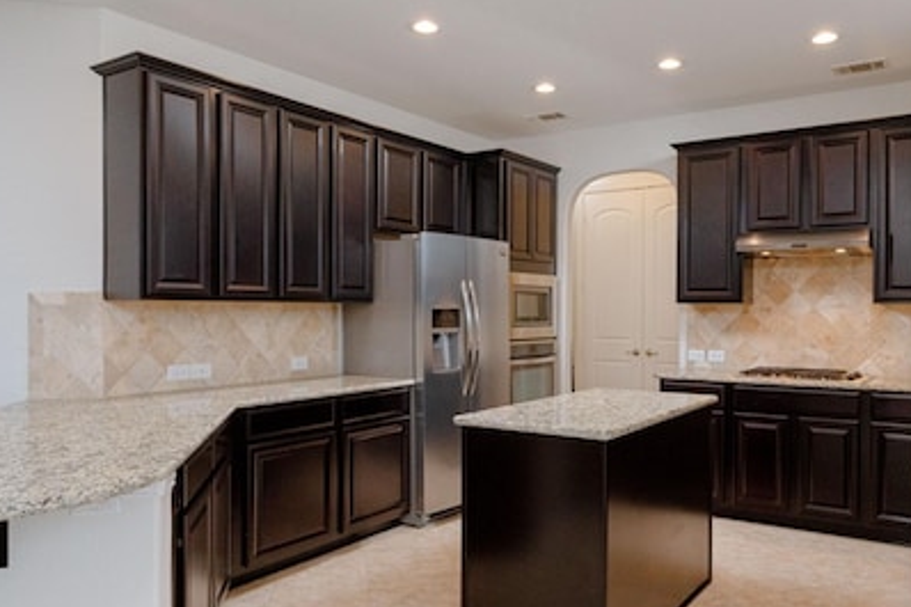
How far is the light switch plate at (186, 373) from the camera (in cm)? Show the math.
Edge pixels: (166, 373), (212, 371)
True span ≈ 24.3 cm
Span in the image = sqrt((212 - 166)^2 + (373 - 371)^2) = 46 px
Focal length ≈ 740 px
Distance = focal length * true span / span in the image = 740 * 24.3 / 46 = 390.9 cm
